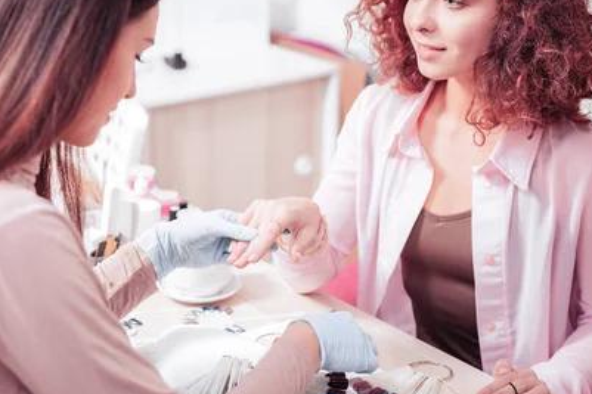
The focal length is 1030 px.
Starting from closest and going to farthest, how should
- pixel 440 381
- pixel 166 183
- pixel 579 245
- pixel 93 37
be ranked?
pixel 93 37
pixel 440 381
pixel 579 245
pixel 166 183

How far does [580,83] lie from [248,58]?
6.13ft

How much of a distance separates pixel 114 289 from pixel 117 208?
1.23 feet

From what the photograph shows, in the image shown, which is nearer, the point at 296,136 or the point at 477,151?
the point at 477,151

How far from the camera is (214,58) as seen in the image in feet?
10.9

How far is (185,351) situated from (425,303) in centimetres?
59

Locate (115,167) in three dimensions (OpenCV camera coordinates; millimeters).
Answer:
(-375, -61, 2126)

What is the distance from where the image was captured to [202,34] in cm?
339

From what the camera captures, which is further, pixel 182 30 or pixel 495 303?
pixel 182 30

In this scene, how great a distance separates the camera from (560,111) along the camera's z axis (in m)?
1.57

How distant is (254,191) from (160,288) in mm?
1713

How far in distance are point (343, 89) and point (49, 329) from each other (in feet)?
8.13

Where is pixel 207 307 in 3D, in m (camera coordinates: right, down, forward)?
(-0.13, 0.16, 1.52)

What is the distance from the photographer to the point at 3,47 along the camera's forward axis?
0.91m

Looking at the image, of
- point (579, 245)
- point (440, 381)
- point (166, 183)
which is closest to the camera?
point (440, 381)

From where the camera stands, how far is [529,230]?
1.59 metres

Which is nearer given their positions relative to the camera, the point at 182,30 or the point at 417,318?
the point at 417,318

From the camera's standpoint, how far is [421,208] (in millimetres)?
1688

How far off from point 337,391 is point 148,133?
1.74 m

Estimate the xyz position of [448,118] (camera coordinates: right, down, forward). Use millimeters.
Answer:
(251, -129, 1708)

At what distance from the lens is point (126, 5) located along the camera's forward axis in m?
0.95

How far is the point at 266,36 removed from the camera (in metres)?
3.49

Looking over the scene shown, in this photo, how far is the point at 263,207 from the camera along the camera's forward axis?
151 centimetres
